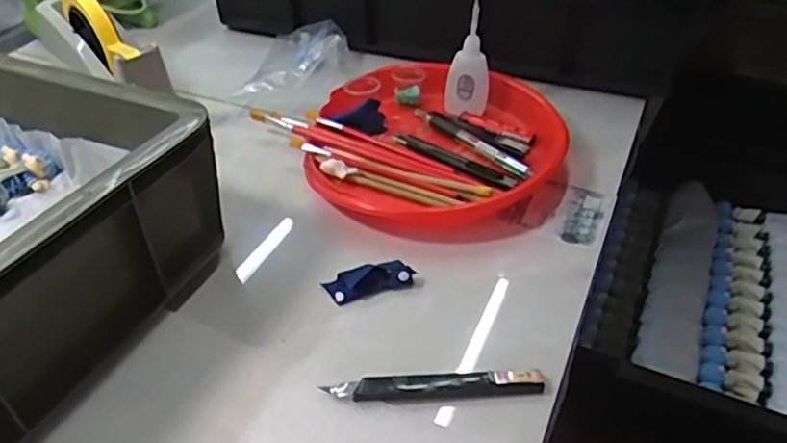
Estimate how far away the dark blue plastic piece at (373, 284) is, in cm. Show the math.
Edges: (327, 292), (413, 269)
Real size ≈ 6.8 cm
Size in the image = √((413 − 327)² + (292 − 269)²) = 89 px
Focal length ≈ 610 px
Depth = focal length × real size / size in the image = 610 × 6.8 / 89 = 46.6 cm
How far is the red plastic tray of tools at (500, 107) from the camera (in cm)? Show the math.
Edges: (302, 164), (568, 164)
Real size ≈ 25.5 cm
Size in the image = 568 − 302 = 266 px
Depth = focal length × real size / size in the image = 610 × 25.5 / 266 = 58.5 cm
